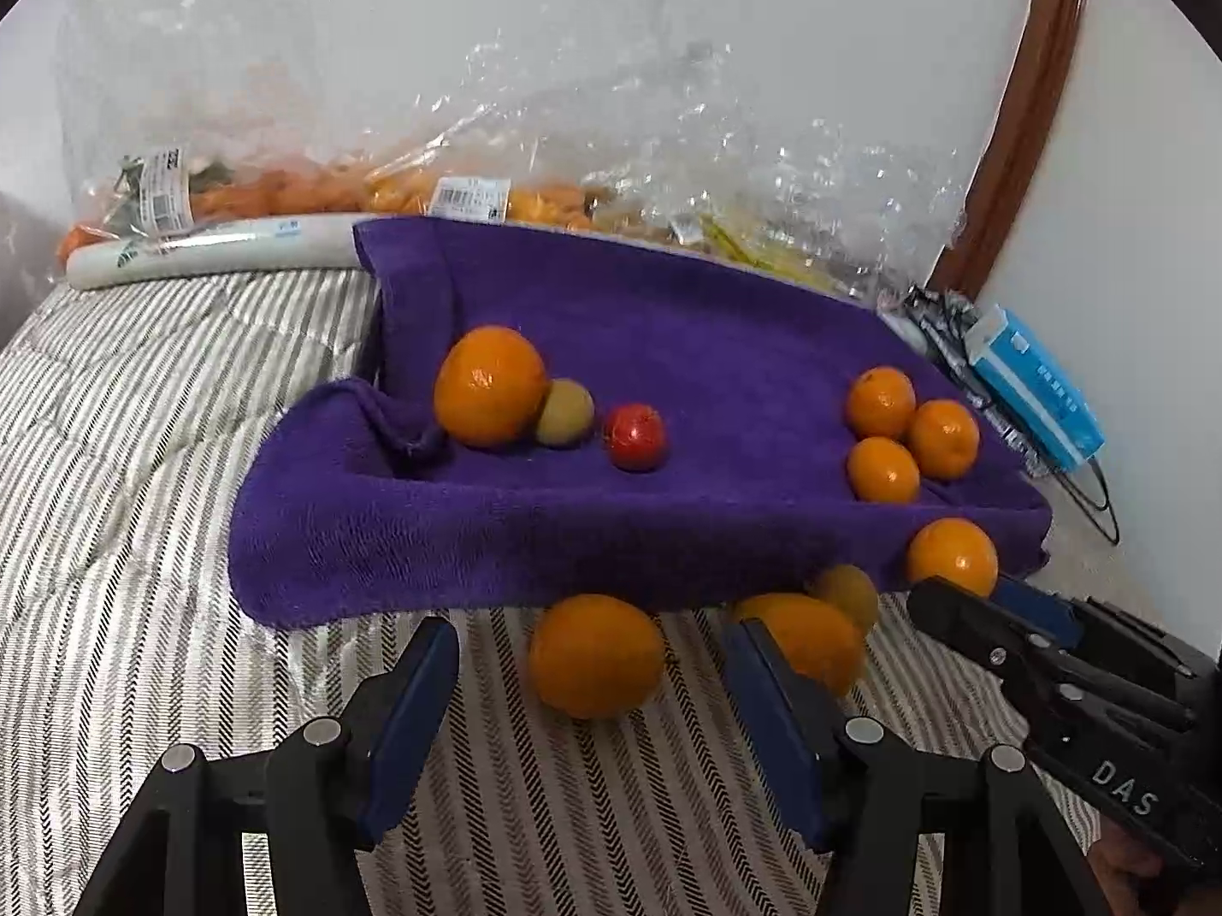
estimated width of the orange located at (491, 387) (m): 0.04
measured depth of the orange located at (491, 387) (m): 0.16
line length the striped quilt located at (562, 861) to the orange located at (491, 387) (m): 0.14
distance between the purple cloth located at (357, 510) and the smaller tangerine located at (881, 467) (m): 0.20
